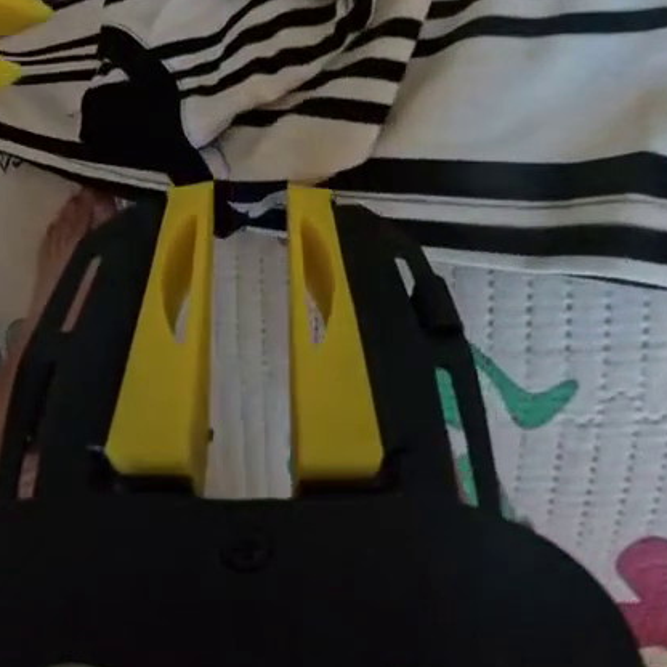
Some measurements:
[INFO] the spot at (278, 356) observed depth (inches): 7
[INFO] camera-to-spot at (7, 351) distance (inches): 12
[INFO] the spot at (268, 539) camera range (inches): 2
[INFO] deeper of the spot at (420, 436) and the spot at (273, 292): spot at (273, 292)
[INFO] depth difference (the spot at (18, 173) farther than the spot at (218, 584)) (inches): 8
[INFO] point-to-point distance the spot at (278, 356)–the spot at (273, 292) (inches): 1
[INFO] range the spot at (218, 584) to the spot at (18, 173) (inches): 13
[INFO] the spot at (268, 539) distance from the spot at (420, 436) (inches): 1
